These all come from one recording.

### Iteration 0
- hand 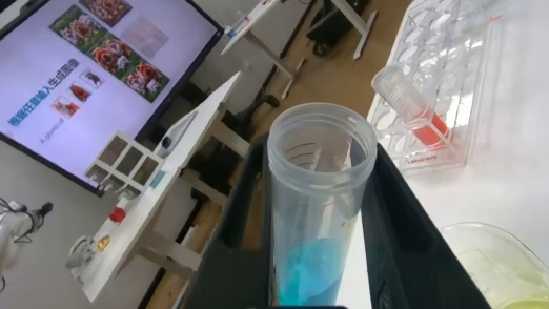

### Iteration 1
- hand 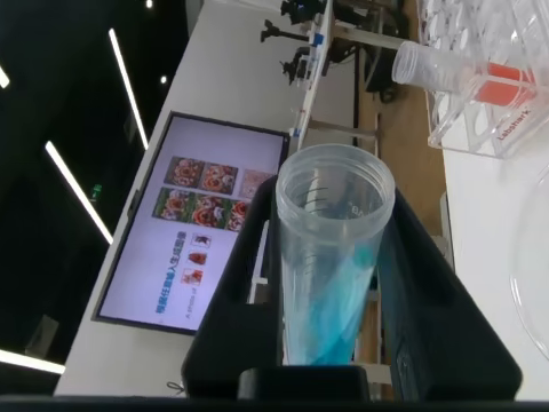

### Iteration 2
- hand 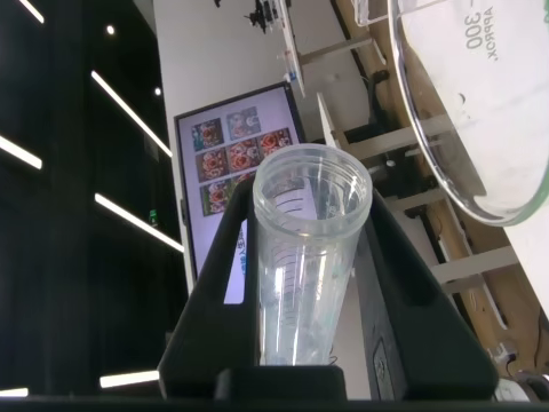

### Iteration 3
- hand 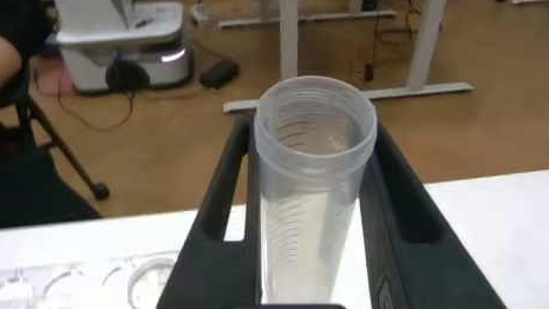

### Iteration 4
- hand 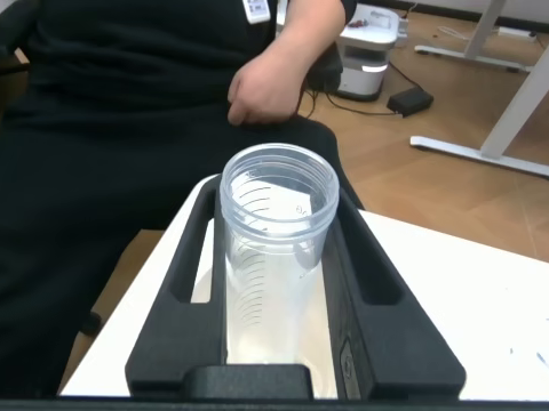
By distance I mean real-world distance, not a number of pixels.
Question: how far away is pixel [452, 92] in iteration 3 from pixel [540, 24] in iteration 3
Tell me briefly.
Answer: Approximately 1.13 m.


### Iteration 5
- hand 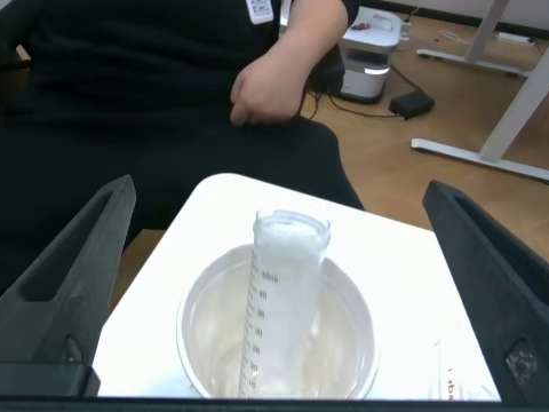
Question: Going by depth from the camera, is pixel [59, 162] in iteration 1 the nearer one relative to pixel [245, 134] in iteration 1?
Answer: No

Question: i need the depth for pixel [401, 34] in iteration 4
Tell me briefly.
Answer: 2.20 m from the camera.

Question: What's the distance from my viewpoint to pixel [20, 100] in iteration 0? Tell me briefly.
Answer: Estimated at 2.37 m.

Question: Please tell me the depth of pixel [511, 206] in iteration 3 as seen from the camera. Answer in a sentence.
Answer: Its depth is about 0.38 m.

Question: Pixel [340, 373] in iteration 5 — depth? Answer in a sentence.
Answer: I'd say 0.15 m.

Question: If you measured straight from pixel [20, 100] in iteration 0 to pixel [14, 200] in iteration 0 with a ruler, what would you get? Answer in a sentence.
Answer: They're about 0.71 m apart.

